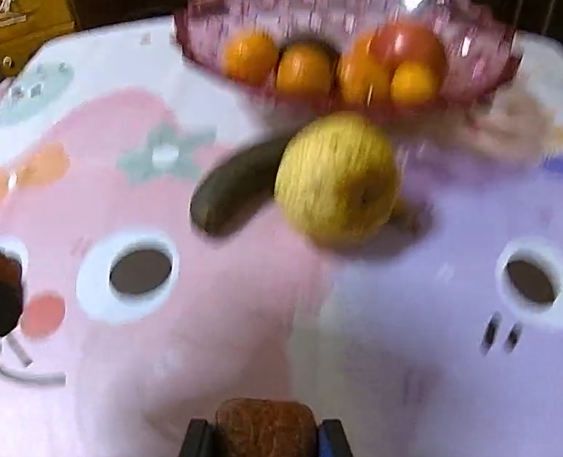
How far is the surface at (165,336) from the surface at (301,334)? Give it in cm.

Approx. 7.5 centimeters.

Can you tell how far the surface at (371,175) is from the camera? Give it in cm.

Approx. 22.8 centimeters.

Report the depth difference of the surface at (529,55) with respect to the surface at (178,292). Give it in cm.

Approx. 18.8 centimeters.

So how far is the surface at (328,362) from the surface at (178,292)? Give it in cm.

Approx. 9.5 centimeters.

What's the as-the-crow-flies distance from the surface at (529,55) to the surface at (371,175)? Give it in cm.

Approx. 37.2 centimeters.

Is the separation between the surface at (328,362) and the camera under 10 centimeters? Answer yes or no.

No.

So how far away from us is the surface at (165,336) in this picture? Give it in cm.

Approx. 23.4 centimeters.

